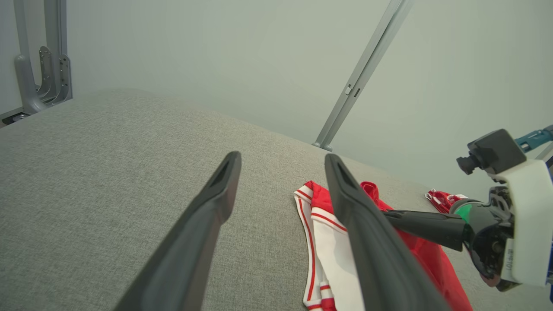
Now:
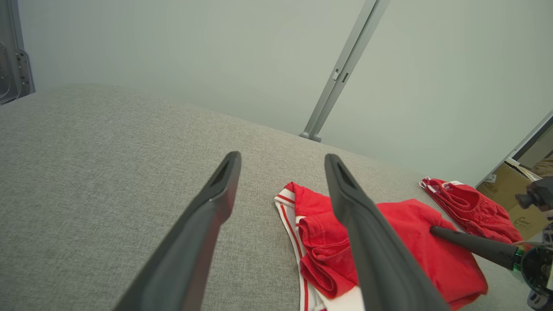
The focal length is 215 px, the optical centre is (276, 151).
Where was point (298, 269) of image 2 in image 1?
[310, 255]
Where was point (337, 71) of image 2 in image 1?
[349, 86]
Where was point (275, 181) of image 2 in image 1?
[291, 181]
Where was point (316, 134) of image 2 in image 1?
[327, 145]
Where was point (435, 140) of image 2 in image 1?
[444, 156]
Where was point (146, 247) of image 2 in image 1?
hidden
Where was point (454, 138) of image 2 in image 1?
[464, 155]
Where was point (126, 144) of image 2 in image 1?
[167, 142]
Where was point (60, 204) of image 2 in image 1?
[119, 186]
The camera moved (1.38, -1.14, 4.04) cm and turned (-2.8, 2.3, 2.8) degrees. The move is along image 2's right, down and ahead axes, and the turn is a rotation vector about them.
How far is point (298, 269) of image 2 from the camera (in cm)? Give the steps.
Same point in image 1: (310, 255)
Lens distortion: small
Without the rotation = (310, 255) rotated by (2.8, -2.3, -2.8) degrees = (305, 240)
Shift in y = 240 - 269 = -29 px
Pixels from centre = 240 - 151 = 89 px
Depth = (focal length · move down - pixels from centre · move ahead) / shift = (215 · (-1.14) - 89 · 4.04) / (-29) = (-245.1 - 359.56) / (-29) = -604.66 / (-29) = 20.9 cm
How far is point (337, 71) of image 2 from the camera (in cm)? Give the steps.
Same point in image 1: (349, 86)
Lens distortion: small
Without the rotation = (349, 86) rotated by (2.8, -2.3, -2.8) degrees = (337, 72)
Shift in y = 72 - 71 = 1 px, too small to triangulate
Depth by eye ≈ 67.7 cm
